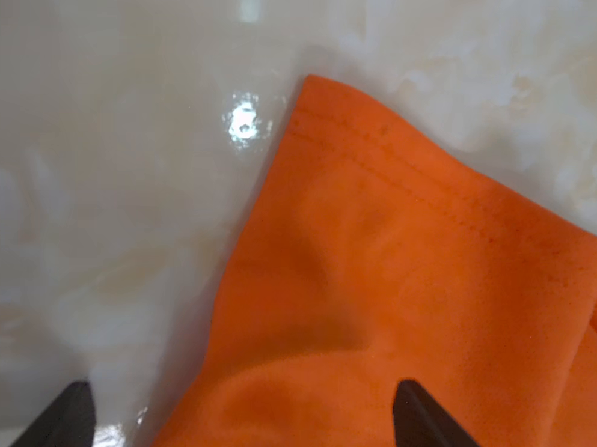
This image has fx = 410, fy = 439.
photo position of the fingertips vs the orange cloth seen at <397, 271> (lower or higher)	lower
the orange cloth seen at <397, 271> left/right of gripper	right
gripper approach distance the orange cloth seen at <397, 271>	1.1 in
